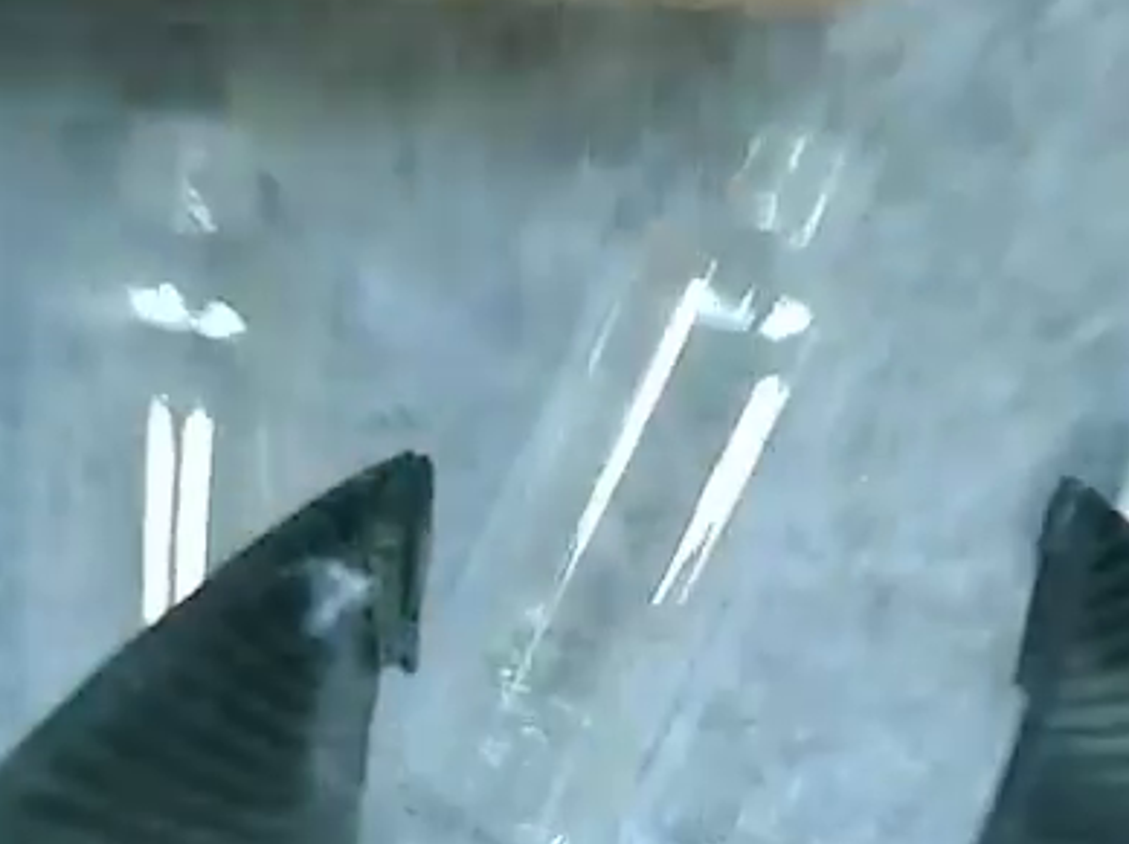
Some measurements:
Longest visible extent of the bottle near <593, 596>?
[A] 136 millimetres
[B] 290 millimetres
[C] 93 millimetres
[D] 199 millimetres
A
How wide do my fingers need to spread to hold the bottle near <593, 596>?
[A] 8 millimetres
[B] 4 millimetres
[C] 37 millimetres
[D] 18 millimetres
C
